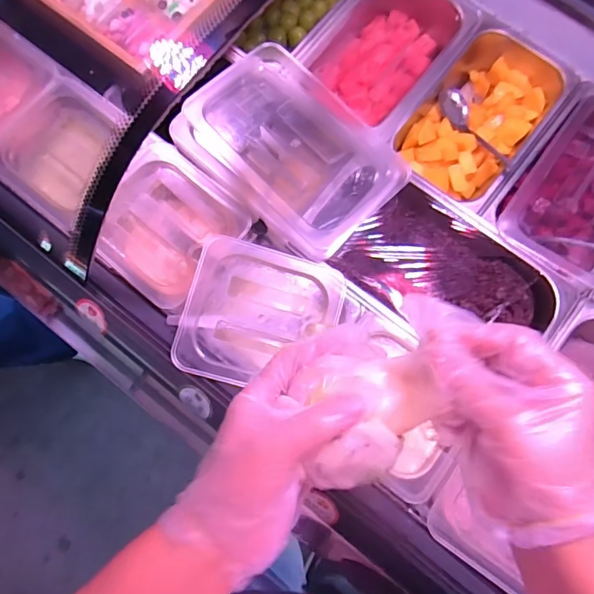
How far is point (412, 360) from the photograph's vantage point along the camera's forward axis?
11.32 inches

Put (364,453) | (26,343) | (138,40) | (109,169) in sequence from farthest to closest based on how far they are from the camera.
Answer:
(26,343)
(138,40)
(109,169)
(364,453)

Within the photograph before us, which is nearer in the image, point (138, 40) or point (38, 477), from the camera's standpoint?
point (138, 40)

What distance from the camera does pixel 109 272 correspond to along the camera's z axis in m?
0.565

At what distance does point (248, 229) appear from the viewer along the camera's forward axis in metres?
0.579

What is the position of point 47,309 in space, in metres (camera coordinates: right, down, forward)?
(-0.321, 0.016, 0.596)

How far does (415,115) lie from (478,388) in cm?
50.1

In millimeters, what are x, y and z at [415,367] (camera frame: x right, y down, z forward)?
(73, 43, 286)

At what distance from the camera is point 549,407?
24.9 cm

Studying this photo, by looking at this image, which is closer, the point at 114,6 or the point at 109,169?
the point at 109,169

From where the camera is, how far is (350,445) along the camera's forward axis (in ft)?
0.926

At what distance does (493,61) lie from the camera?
0.660 meters

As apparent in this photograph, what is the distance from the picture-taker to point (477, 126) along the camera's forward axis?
648mm

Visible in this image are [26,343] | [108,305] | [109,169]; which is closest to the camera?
[109,169]

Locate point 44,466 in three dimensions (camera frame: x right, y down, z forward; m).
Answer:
(-0.728, 0.488, 1.336)

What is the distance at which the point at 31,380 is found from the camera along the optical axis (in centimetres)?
134.4

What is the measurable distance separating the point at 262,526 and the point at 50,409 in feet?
4.324

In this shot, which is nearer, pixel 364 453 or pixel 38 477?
pixel 364 453

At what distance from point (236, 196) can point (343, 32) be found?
0.282m

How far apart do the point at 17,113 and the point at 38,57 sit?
0.104 m

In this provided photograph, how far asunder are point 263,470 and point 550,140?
0.572 metres

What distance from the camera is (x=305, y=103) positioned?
0.586 m

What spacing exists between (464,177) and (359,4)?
27.9 centimetres
